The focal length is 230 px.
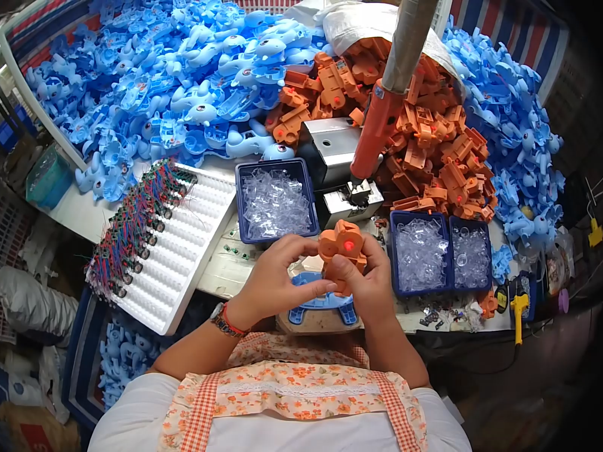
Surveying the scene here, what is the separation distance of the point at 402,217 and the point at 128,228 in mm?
561

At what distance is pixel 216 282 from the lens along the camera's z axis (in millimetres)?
415

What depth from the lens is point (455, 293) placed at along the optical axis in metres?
0.443

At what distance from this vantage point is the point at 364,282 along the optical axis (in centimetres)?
25.2

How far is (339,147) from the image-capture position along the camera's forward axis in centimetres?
39.8

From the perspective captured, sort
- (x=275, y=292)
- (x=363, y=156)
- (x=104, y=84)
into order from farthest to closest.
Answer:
(x=104, y=84) → (x=363, y=156) → (x=275, y=292)

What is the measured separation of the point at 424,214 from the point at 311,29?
1.969ft

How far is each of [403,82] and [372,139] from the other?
9.2 centimetres

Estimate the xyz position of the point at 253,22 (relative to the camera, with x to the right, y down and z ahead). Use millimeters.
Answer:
(-104, -531, 420)

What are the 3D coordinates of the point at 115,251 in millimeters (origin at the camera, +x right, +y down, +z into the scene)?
(-369, 56, 350)

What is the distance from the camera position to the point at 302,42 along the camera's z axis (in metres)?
0.404

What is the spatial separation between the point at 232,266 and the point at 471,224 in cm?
55.5

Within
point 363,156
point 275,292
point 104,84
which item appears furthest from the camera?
point 104,84

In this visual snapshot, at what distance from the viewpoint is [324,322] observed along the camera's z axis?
1.201 ft

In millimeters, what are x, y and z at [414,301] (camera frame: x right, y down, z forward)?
(242, 159, 430)

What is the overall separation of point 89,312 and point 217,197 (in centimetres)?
80.1

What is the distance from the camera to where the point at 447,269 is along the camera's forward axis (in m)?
0.408

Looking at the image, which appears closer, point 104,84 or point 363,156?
point 363,156

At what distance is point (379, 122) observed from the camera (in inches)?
9.25

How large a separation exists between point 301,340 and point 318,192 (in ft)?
0.937

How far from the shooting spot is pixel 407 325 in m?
0.407
